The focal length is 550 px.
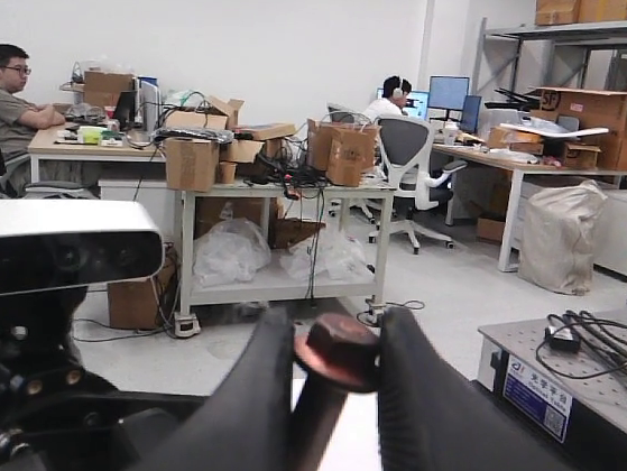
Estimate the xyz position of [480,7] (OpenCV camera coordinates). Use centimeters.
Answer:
(152.6, -208.4, 485.2)

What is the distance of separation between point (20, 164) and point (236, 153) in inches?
50.77

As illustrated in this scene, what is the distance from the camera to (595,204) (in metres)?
3.17

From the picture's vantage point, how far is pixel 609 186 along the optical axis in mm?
3613

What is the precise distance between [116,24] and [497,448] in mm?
4153

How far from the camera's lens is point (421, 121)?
11.563 ft

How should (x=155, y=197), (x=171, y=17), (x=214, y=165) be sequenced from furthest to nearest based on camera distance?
1. (x=171, y=17)
2. (x=155, y=197)
3. (x=214, y=165)

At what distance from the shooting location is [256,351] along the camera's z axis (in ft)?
0.32

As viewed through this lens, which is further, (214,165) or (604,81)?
(604,81)

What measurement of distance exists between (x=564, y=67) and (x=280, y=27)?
2.77 meters

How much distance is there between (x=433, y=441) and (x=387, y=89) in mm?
4647

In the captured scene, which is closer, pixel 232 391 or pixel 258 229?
pixel 232 391

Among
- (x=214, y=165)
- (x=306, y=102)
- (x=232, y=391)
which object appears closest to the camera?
(x=232, y=391)

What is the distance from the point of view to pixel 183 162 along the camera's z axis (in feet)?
7.23

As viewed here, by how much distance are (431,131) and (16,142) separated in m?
2.44

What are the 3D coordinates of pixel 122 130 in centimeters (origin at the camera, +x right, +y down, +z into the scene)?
(-114.9, -63.5, 333.2)

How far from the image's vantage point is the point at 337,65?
14.595 ft

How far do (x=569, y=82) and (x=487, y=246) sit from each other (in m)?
2.11

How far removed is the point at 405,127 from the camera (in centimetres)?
354.1

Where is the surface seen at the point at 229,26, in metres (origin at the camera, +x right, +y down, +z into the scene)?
(-0.624, -1.551, 4.010)

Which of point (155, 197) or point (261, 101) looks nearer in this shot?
point (155, 197)

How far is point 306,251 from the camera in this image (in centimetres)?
278.2

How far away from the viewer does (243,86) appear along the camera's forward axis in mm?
4185
